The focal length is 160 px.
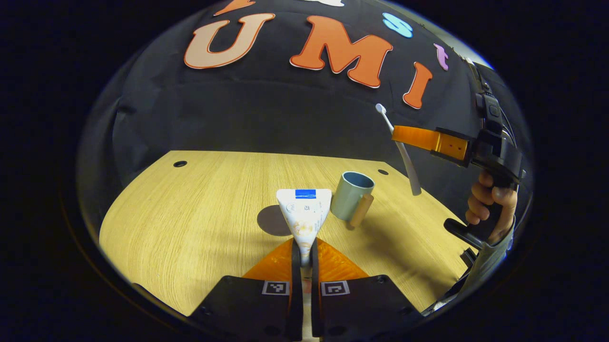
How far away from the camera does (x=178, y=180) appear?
14.45 inches

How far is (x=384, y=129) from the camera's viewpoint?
0.663 metres

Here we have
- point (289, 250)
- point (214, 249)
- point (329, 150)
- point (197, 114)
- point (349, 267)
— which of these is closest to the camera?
point (349, 267)

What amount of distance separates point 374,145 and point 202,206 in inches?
30.82

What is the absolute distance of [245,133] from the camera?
1.857 feet

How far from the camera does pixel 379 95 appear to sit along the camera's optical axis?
21.00 inches

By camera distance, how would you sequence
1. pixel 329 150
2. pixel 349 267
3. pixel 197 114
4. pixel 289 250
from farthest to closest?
pixel 329 150
pixel 197 114
pixel 289 250
pixel 349 267

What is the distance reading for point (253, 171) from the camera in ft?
1.619

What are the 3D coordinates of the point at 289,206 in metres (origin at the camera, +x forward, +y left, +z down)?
(0.129, 0.013, 0.031)

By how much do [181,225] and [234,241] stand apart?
0.130m

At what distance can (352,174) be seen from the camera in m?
0.341

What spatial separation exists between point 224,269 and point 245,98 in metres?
0.583

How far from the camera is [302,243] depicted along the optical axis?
11.4 centimetres

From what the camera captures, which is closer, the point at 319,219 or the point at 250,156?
the point at 319,219

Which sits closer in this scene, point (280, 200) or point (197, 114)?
point (280, 200)

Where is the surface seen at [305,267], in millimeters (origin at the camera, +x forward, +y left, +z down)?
(100, 0, 83)

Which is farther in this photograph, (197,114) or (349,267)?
(197,114)

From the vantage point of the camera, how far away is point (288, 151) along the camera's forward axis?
67.0 cm

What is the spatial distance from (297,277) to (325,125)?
63.0 centimetres

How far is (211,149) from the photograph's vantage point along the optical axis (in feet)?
1.879

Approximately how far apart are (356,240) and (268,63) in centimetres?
65.9

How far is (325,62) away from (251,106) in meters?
0.344

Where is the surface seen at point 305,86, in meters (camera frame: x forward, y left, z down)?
(0.484, -0.002, -0.378)
